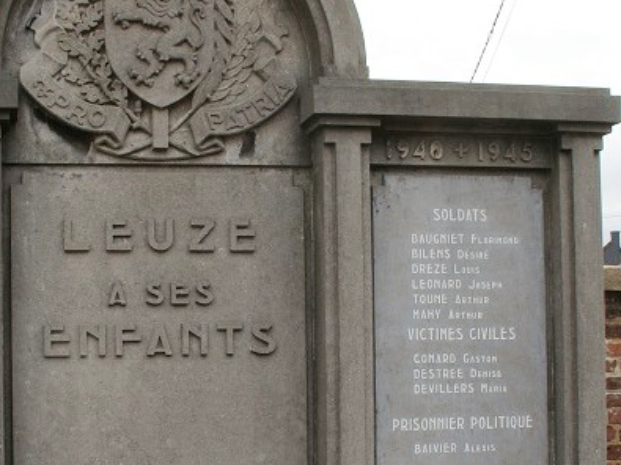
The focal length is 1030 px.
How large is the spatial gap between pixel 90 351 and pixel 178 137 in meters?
1.09

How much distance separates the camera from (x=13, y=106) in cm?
448

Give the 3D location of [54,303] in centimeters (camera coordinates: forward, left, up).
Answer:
(465, 119, -33)

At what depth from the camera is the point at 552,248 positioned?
5213mm

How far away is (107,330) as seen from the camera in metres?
4.69

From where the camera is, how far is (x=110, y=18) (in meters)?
4.81

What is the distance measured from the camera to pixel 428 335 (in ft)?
16.5

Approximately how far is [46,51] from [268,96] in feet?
3.50

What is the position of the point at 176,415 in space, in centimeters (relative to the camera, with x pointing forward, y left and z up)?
(473, 62, -86)

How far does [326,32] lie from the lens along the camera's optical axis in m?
5.00

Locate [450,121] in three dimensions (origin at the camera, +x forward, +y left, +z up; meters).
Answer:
(5.08, -0.65, 0.52)

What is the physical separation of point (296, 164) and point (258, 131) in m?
0.24

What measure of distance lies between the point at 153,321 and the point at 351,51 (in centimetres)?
159

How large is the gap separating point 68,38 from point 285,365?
6.05ft

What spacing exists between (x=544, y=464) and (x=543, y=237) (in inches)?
43.5

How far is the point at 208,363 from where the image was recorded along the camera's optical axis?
15.7 ft

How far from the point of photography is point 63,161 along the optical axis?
4727mm

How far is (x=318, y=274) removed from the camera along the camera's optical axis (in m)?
4.89
